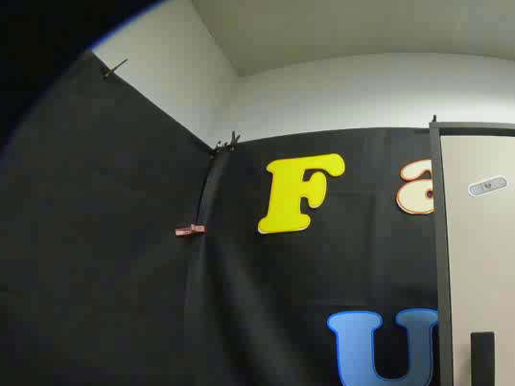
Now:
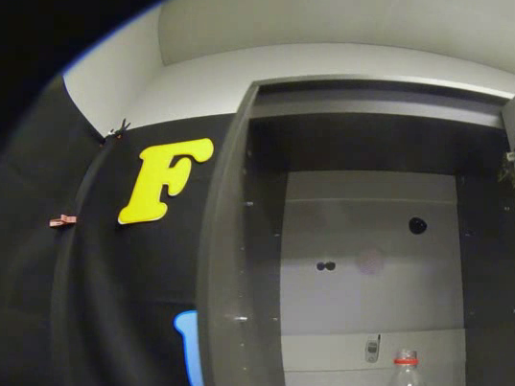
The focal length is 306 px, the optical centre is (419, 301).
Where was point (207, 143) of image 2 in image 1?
[337, 158]
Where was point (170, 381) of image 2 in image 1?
[321, 373]
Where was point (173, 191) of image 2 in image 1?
[313, 203]
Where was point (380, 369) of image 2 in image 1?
out of view
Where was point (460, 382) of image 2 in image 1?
out of view
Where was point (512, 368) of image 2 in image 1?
out of view
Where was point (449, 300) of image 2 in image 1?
out of view
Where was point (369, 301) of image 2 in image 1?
out of view
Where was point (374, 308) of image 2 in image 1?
out of view
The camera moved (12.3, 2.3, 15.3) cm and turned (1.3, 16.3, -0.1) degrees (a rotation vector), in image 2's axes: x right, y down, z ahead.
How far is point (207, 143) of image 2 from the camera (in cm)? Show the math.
In image 1: (337, 158)
Lens distortion: too large to triangulate
Depth: about 62.8 cm
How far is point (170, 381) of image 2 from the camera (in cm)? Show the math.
In image 1: (321, 373)
Lens distortion: too large to triangulate
Depth: about 56.1 cm
